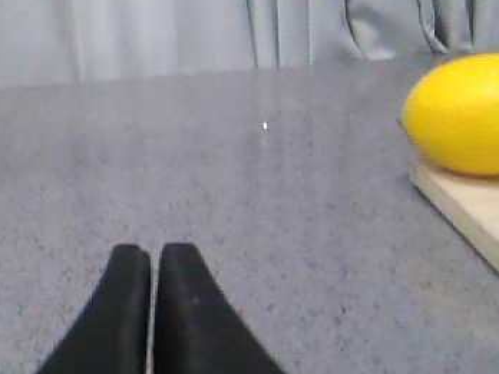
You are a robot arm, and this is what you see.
**For the lemon, what's the left/right correction for the gripper?
(1) 17.9 centimetres to the right (2) 17.9 centimetres to the left**
1

**Looking at this photo, what's the depth of the lemon?
(1) 18.2 centimetres (2) 37.4 centimetres**
2

